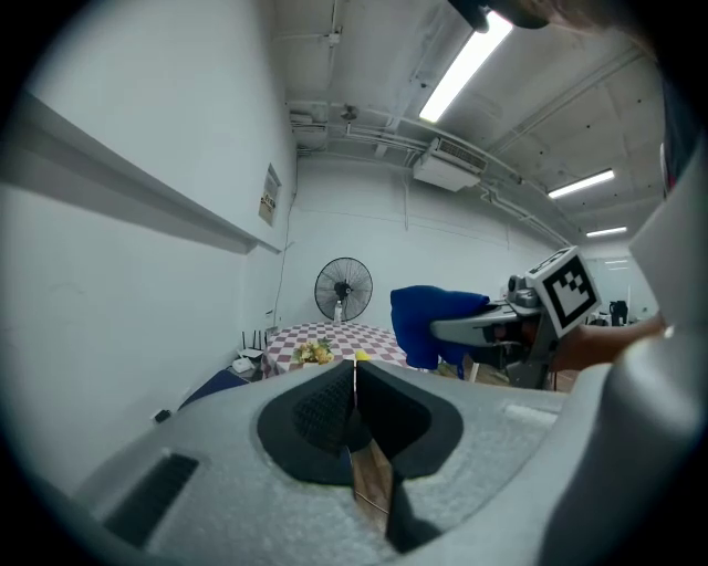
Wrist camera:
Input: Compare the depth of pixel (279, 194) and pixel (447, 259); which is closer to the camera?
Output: Pixel (279, 194) is nearer the lens.
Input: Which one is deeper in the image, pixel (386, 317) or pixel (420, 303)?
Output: It's pixel (386, 317).
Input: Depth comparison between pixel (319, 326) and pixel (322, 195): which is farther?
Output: Pixel (322, 195) sits farther back.
